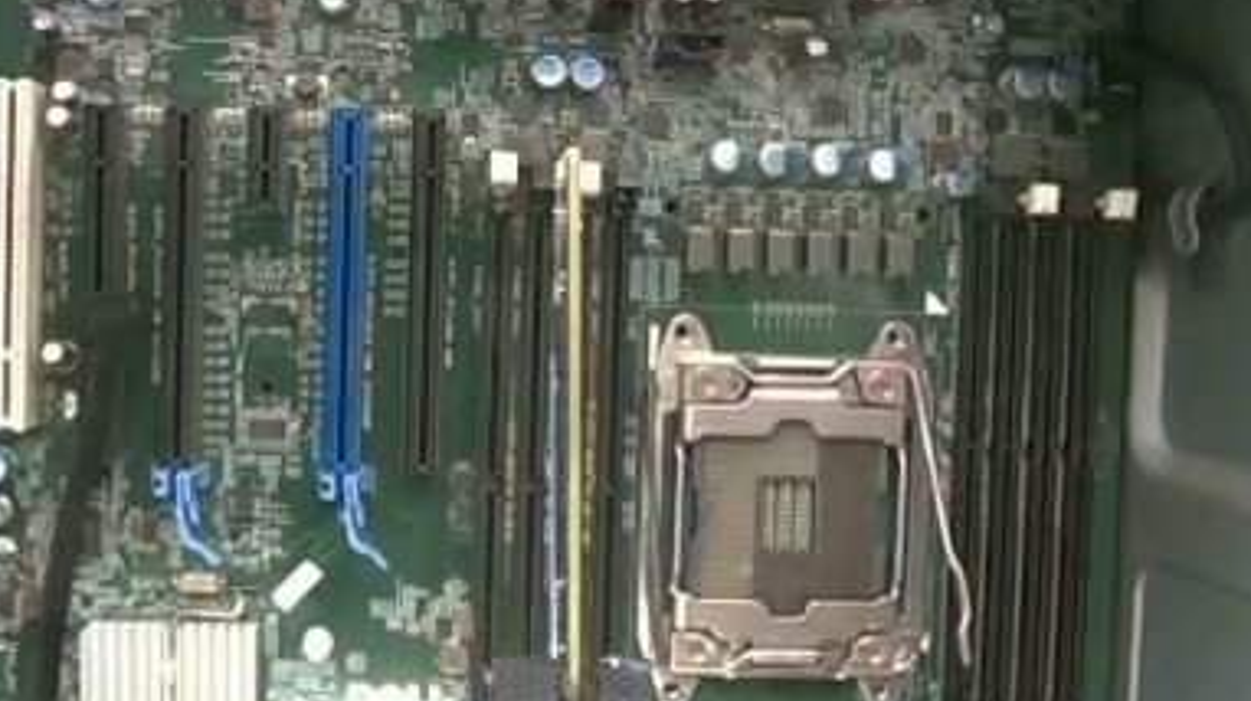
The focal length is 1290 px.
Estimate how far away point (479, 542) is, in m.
0.332
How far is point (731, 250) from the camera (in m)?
0.329
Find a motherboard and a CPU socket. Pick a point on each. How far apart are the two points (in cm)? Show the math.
Motherboard: pixel (384, 322), depth ~ 33.0 cm
CPU socket: pixel (787, 545), depth ~ 33.6 cm
Gap across the image ~ 11.9 cm
Depth gap = 33.6 - 33.0 = 0.6 cm
Total distance = sqrt(gap across the image**2 + depth gap**2) = sqrt(11.9**2 + 0.6**2) = 11.9 cm
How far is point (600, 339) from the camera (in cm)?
33.2
